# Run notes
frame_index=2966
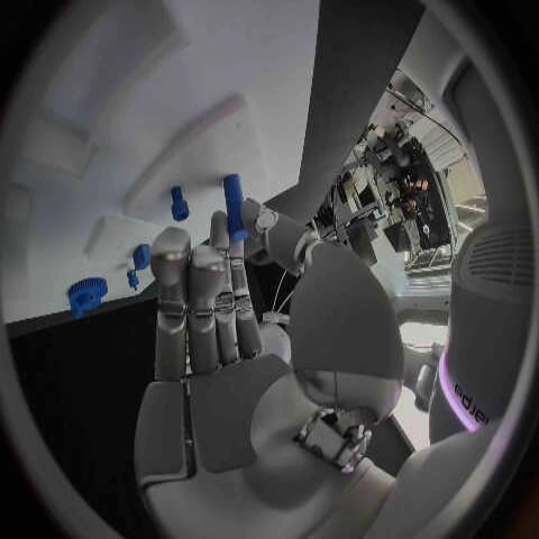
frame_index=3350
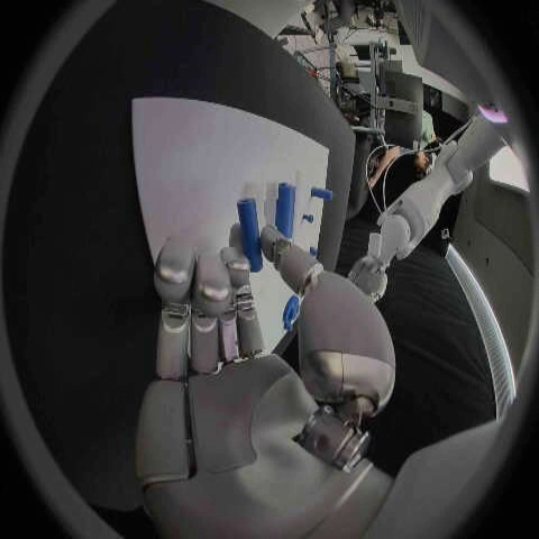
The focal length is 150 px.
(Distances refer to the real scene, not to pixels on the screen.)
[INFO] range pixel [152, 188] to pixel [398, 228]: 444 mm
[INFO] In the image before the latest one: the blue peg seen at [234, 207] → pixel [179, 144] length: 58 mm
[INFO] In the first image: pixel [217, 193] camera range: 145 mm
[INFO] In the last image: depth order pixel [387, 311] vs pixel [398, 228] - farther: pixel [387, 311]
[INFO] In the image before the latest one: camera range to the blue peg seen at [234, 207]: 119 mm
